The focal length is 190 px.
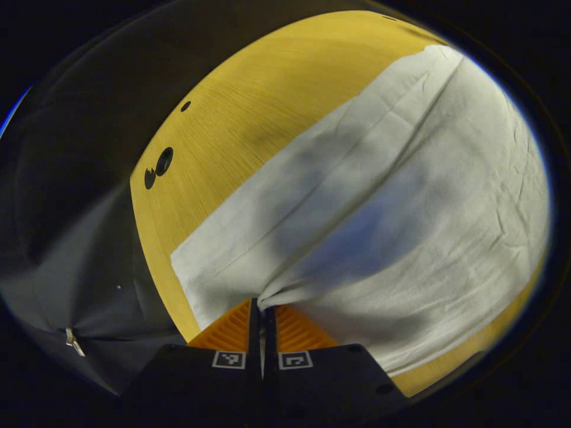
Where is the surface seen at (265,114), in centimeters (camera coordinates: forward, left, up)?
(18.0, 1.9, 12.3)

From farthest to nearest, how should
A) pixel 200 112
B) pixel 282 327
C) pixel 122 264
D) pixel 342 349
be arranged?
pixel 122 264
pixel 200 112
pixel 282 327
pixel 342 349

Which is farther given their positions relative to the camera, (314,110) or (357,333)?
(314,110)

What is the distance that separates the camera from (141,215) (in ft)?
0.905

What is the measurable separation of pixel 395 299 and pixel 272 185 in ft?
0.449

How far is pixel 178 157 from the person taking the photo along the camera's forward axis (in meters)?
0.242

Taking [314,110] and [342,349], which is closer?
[342,349]

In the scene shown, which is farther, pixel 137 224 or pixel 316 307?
pixel 137 224

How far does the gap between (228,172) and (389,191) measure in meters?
0.151

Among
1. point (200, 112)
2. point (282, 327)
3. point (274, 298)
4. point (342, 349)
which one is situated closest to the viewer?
point (342, 349)

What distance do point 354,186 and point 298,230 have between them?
0.055 m

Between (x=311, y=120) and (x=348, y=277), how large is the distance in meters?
0.150

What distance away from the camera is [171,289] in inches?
8.10

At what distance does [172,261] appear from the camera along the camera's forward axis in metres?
0.203

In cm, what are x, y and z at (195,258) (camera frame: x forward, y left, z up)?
(18.5, 9.7, -5.6)

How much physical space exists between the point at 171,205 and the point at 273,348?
0.778ft

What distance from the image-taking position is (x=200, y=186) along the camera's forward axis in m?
0.204

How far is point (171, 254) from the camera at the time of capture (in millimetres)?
206

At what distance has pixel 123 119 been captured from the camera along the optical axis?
215mm

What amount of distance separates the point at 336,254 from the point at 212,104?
28.6 cm

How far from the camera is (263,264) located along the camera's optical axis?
0.149 metres

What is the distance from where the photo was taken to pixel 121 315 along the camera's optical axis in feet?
0.993

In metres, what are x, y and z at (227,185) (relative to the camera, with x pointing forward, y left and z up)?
(0.184, 0.058, 0.034)
